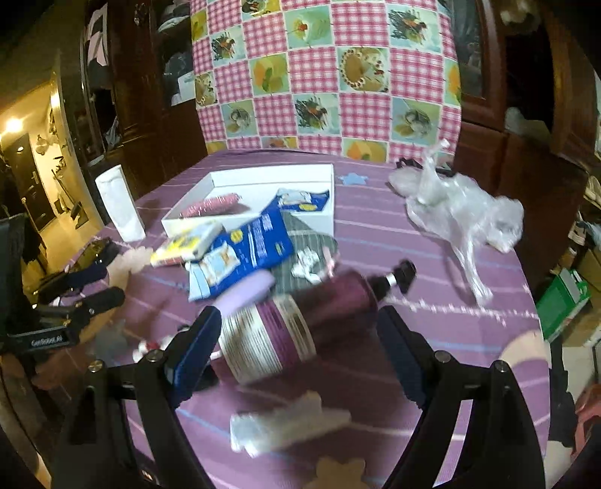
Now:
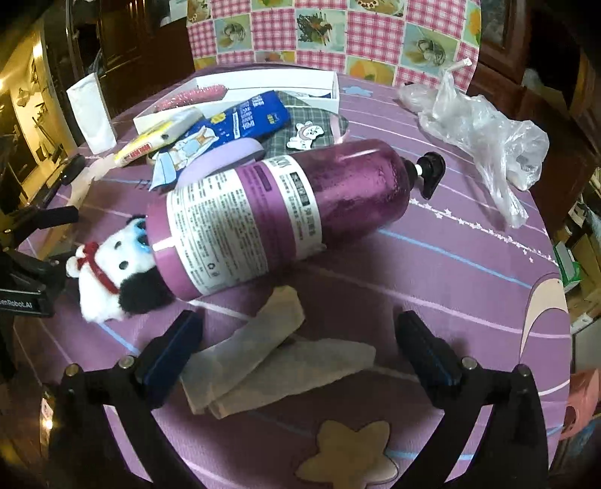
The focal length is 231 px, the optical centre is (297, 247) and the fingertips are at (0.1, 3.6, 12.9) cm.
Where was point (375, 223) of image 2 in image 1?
[353, 333]
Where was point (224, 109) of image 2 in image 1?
[240, 224]
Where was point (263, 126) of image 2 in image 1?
[273, 256]
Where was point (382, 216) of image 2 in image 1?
[359, 326]
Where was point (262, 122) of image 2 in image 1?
[272, 251]
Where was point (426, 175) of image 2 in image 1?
[401, 280]
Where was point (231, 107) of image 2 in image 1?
[245, 223]
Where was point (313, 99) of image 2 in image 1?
[311, 215]
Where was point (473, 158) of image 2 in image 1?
[451, 243]
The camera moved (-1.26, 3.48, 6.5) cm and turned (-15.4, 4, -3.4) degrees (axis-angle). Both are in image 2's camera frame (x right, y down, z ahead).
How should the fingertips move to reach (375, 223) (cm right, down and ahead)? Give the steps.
Same point in image 1: (353, 333)
Lens distortion: too large to triangulate
Depth ≈ 11.6 cm
Right of the camera = (x - centre x) * depth / focal length = (375 - 297) * 11.6 / 231 = 3.9 cm
Down from the camera = (y - centre y) * depth / focal length = (223 - 247) * 11.6 / 231 = -1.2 cm
Offset = (right, down, depth) - fingertips = (3.9, -1.2, 11.6) - (0.1, 3.6, 12.9) = (3.8, -4.8, -1.3) cm
If I closed now, would that point be between the fingertips? no
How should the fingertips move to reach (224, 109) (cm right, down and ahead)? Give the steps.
Same point in image 1: (240, 224)
Lens distortion: too large to triangulate
Depth ≈ 21.2 cm
Right of the camera ≈ -8.1 cm
Down from the camera ≈ -15.2 cm
Offset = (right, down, depth) - fingertips = (-8.1, -15.2, 21.2) - (0.1, 3.6, 12.9) = (-8.2, -18.8, 8.3) cm
If I closed now, would that point be between the fingertips? no
